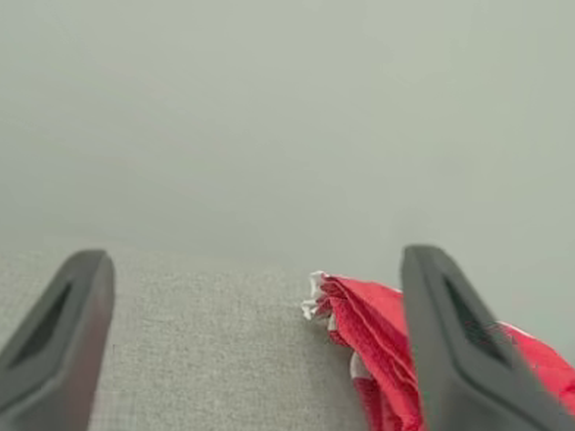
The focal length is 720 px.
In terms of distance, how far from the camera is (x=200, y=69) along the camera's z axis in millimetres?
735

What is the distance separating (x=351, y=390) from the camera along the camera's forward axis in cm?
37.3

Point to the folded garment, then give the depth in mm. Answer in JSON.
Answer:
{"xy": [370, 348], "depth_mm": 332}

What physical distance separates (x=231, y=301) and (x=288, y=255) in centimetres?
42.8

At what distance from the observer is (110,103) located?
0.733 m

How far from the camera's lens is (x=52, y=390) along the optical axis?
0.080 metres

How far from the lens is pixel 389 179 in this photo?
2.738 ft

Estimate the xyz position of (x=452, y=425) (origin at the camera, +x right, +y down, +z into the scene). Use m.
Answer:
(0.019, 0.025, 0.086)

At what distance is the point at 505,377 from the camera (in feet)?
0.275

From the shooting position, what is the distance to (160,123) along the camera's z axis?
0.754m

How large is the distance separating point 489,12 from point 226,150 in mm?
308

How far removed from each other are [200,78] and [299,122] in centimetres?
11.8

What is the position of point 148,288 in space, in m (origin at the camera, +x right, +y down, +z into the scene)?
(-0.079, 0.042, 0.410)

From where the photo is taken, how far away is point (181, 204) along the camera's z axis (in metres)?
0.800

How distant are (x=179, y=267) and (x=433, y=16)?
0.448 meters
